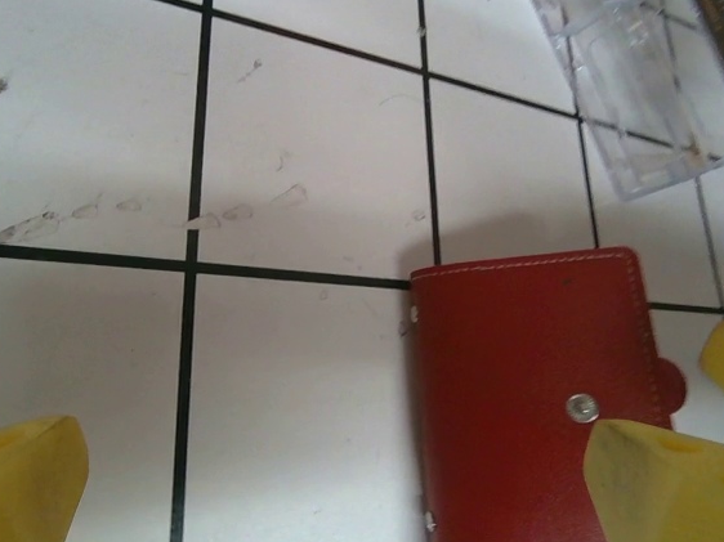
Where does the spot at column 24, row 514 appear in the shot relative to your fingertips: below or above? below
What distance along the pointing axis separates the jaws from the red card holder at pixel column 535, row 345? 7.4 centimetres
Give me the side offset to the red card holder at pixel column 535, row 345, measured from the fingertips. 6.9 centimetres to the right
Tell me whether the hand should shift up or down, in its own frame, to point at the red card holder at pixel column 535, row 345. down
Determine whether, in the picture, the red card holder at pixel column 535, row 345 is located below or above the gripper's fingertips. above
